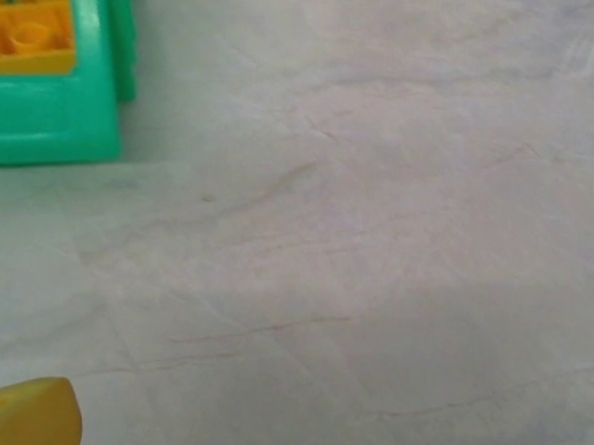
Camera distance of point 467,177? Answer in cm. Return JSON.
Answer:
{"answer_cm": 22.0}
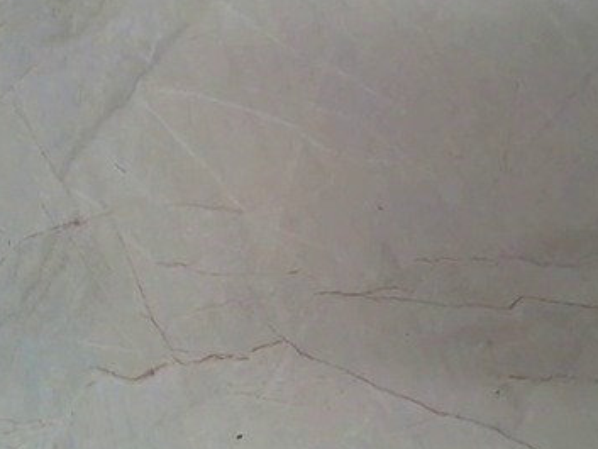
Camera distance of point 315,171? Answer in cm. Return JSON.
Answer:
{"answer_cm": 17.1}
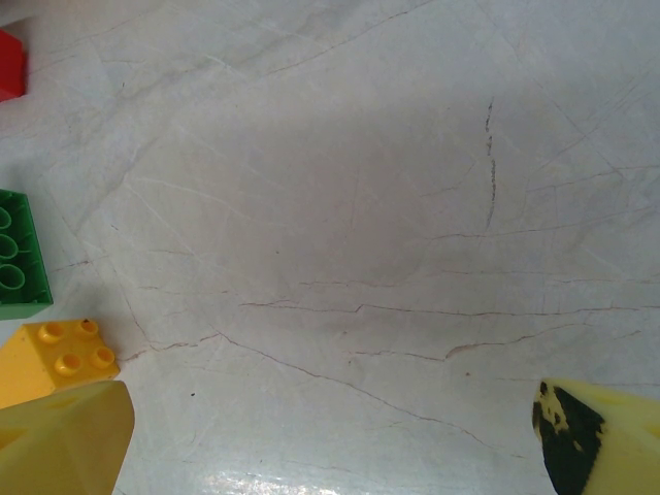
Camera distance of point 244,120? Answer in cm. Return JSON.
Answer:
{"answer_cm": 17.3}
